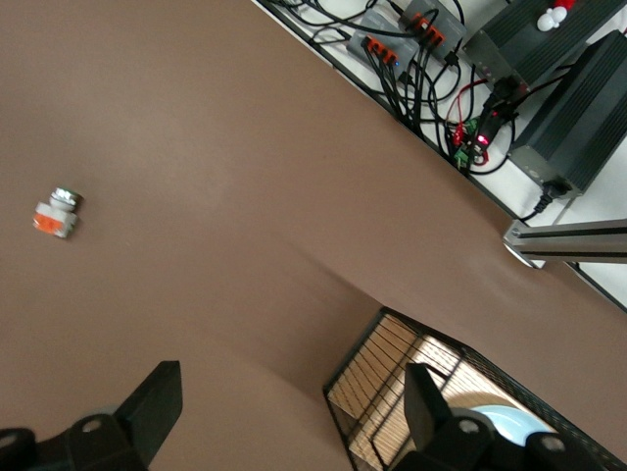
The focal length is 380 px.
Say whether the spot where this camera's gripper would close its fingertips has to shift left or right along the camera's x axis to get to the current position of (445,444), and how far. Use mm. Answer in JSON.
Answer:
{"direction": "right", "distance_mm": 43}

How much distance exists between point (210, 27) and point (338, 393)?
0.561 meters

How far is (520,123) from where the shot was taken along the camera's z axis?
623 millimetres

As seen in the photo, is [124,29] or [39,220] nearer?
[39,220]

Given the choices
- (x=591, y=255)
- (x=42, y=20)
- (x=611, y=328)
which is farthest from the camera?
(x=611, y=328)

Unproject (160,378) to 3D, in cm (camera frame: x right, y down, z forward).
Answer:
(-5.5, 4.9, 13.3)

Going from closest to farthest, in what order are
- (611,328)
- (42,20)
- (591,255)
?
(591,255), (42,20), (611,328)

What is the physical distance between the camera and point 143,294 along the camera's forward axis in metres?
0.539

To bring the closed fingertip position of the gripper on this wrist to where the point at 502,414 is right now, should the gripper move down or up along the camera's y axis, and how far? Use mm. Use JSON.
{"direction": "down", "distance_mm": 132}

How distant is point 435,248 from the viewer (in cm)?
59.1

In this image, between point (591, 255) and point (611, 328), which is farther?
point (611, 328)

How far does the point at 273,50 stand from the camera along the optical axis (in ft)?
1.873

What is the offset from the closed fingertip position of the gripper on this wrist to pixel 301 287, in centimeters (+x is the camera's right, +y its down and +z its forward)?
(-1.2, 0.8, 40.1)

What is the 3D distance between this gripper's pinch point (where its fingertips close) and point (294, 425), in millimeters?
447

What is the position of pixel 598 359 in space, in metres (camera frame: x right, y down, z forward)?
(0.461, 0.196, 0.616)

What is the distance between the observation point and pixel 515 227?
0.600m

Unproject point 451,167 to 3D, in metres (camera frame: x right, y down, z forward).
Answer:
(0.212, -0.114, 0.598)

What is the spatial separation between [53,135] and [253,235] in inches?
12.32

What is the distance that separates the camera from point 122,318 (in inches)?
21.05

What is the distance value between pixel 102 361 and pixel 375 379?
0.380 metres

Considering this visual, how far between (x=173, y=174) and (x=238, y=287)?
0.619 feet

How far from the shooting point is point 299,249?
567 mm

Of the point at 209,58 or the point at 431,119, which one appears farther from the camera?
the point at 431,119

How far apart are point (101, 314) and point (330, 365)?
0.337m

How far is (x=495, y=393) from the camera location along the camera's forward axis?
42.9 centimetres

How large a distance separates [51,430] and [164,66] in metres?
0.536

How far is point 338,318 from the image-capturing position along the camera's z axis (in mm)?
570
